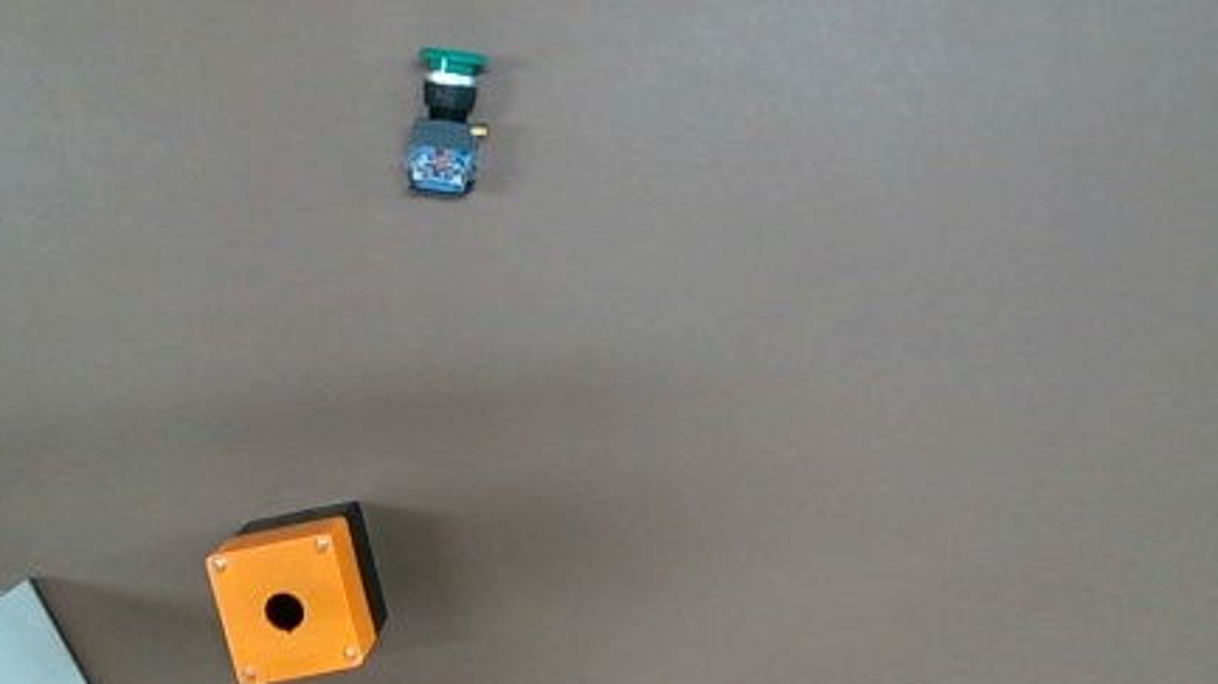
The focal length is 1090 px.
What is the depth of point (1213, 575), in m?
0.646
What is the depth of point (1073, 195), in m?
0.618
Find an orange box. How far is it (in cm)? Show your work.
Pixel: (293, 581)
Edges: (278, 519), (317, 674)
Size in the image = √((317 - 278)² + (674 - 519)²) = 160 px
True size ≈ 8.9 cm
Distance = focal length · true size / size in the image = 1090 · 8.9 / 160 = 60.6 cm
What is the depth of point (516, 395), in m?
0.642
